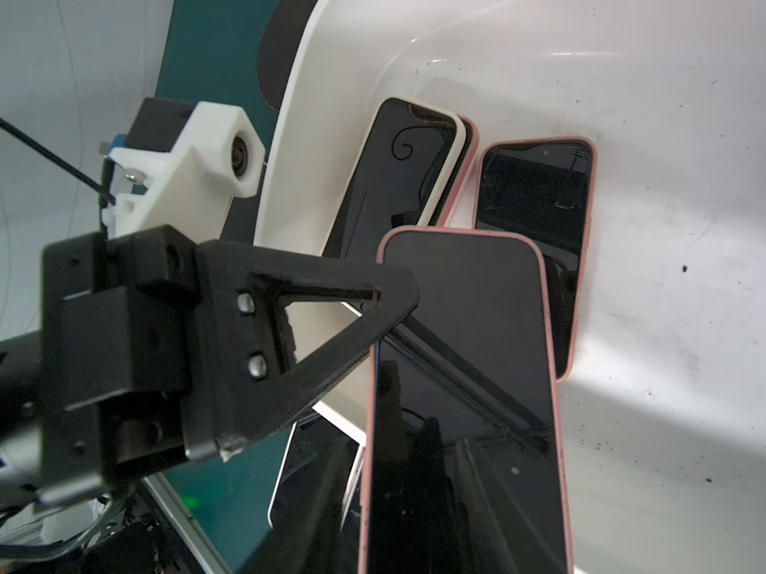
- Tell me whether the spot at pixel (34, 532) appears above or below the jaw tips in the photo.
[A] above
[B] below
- [B]
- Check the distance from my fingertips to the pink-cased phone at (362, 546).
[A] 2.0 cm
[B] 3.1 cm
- [A]
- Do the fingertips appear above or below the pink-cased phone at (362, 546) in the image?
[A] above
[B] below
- [A]
